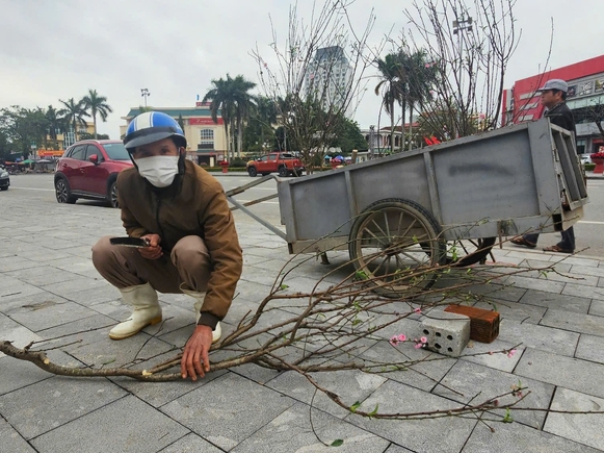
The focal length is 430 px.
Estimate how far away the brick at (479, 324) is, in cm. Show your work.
Endpoints: (444, 310), (500, 321)
Physical size ~ 33.5 cm
Size in the image = sqrt((500 - 444)**2 + (321 - 310)**2) = 57 px
Distance = focal length * physical size / size in the image = 430 * 33.5 / 57 = 252.7 cm
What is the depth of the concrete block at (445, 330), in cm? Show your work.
Endpoints: (419, 328), (470, 328)
Physical size ~ 27.9 cm
Size in the image = 470 - 419 = 51 px
Distance = focal length * physical size / size in the image = 430 * 27.9 / 51 = 235.2 cm
